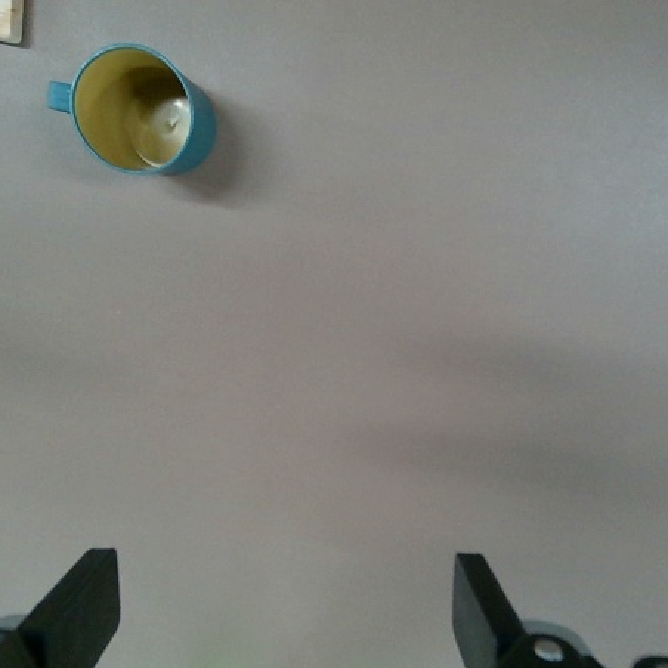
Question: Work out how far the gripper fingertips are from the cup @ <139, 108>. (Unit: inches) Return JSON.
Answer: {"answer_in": 16.9}

